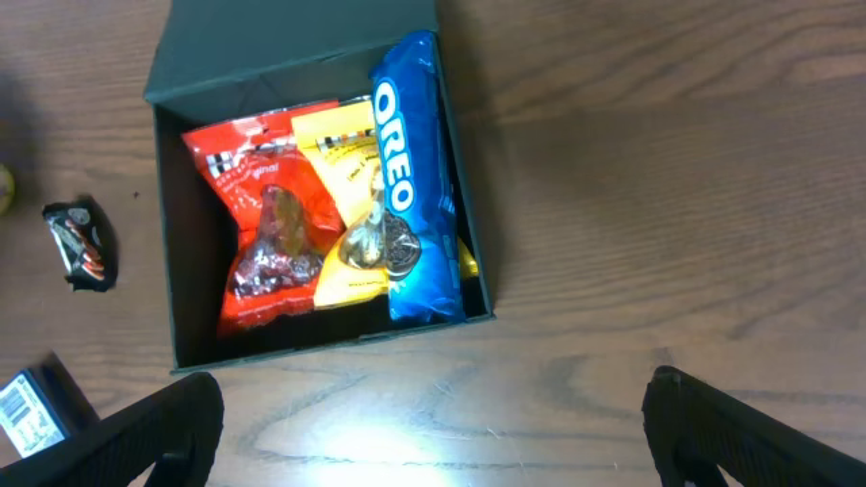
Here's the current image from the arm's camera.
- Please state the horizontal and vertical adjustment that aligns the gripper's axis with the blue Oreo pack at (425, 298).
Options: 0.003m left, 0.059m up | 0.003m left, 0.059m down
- 0.003m left, 0.059m down
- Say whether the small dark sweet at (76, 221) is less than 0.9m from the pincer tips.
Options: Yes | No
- Yes
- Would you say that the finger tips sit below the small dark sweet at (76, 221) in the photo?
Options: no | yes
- yes
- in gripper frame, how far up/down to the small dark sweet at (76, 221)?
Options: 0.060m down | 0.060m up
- 0.060m down
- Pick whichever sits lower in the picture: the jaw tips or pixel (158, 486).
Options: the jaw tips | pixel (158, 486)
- pixel (158, 486)
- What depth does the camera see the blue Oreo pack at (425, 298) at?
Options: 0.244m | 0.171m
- 0.244m
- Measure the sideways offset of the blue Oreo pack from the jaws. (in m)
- 0.003m left
